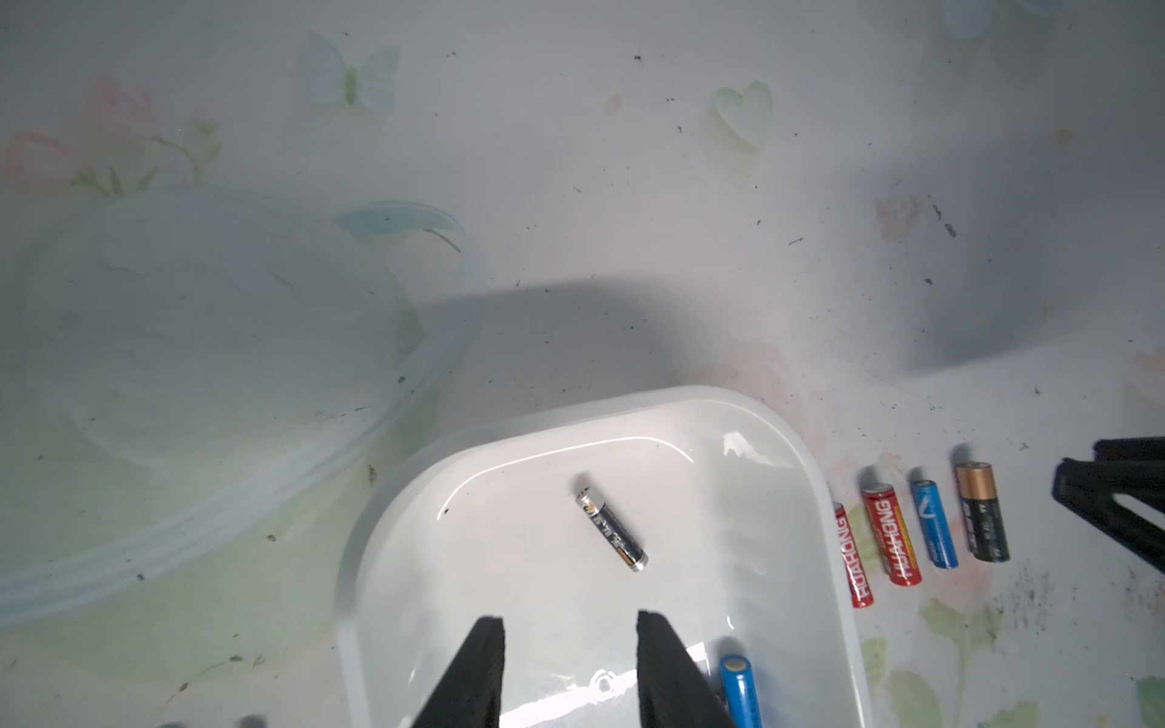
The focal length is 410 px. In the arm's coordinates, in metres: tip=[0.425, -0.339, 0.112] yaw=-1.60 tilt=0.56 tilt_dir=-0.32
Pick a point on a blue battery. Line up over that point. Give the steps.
Blue battery: at (936, 532)
Going straight down, the gripper lands at: (536, 515)
Offset right in the picture ≈ 0.210 m
Offset up in the picture ≈ -0.015 m
Picture right, in the arm's axes = (cos(yaw), sin(yaw)) = (cos(-1.60), sin(-1.60)) = (-0.029, -1.000)
Picture up, in the arm's axes = (-sin(yaw), cos(yaw)) = (1.000, -0.029)
Move = offset right · picture right + offset up · picture up = 0.210 · (-0.029, -1.000) + (-0.015) · (1.000, -0.029) = (-0.021, -0.210) m
New position = tip + move = (0.425, -0.339) + (-0.021, -0.210) = (0.404, -0.549) m
Distance to move = √((-0.021)² + (-0.210)²) = 0.211 m
Lined up before the move (within 0.02 m)? 0.211 ≥ 0.02, so no
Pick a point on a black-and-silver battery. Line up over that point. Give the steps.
Black-and-silver battery: at (596, 509)
Going straight down, the gripper lands at: (536, 515)
Offset right in the picture ≈ 0.028 m
Offset up in the picture ≈ 0.002 m
Picture right, in the arm's axes = (cos(yaw), sin(yaw)) = (cos(-1.60), sin(-1.60)) = (-0.029, -1.000)
Picture up, in the arm's axes = (-sin(yaw), cos(yaw)) = (1.000, -0.029)
Move = offset right · picture right + offset up · picture up = 0.028 · (-0.029, -1.000) + 0.002 · (1.000, -0.029) = (0.001, -0.028) m
New position = tip + move = (0.425, -0.339) + (0.001, -0.028) = (0.426, -0.367) m
Distance to move = √(0.001² + (-0.028)²) = 0.028 m
Lined up before the move (within 0.02 m)? 0.028 ≥ 0.02, so no
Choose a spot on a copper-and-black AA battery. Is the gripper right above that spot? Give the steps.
Copper-and-black AA battery: at (972, 474)
Going straight down, the gripper lands at: (536, 515)
Offset right in the picture ≈ 0.231 m
Offset up in the picture ≈ 0.014 m
Picture right, in the arm's axes = (cos(yaw), sin(yaw)) = (cos(-1.60), sin(-1.60)) = (-0.029, -1.000)
Picture up, in the arm's axes = (-sin(yaw), cos(yaw)) = (1.000, -0.029)
Move = offset right · picture right + offset up · picture up = 0.231 · (-0.029, -1.000) + 0.014 · (1.000, -0.029) = (0.007, -0.231) m
New position = tip + move = (0.425, -0.339) + (0.007, -0.231) = (0.432, -0.570) m
Distance to move = √(0.007² + (-0.231)²) = 0.231 m
Lined up (within 0.02 m)? 0.231 ≥ 0.02, so no
